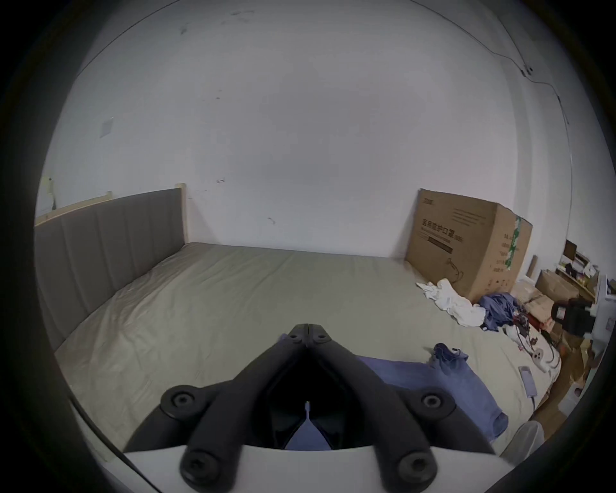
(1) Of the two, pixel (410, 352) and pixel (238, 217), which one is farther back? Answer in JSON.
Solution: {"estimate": "pixel (238, 217)"}
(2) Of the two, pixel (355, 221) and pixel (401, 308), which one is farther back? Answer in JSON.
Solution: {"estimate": "pixel (355, 221)"}
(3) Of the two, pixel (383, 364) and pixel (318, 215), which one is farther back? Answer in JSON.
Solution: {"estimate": "pixel (318, 215)"}
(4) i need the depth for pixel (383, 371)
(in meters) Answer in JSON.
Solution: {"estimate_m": 0.347}
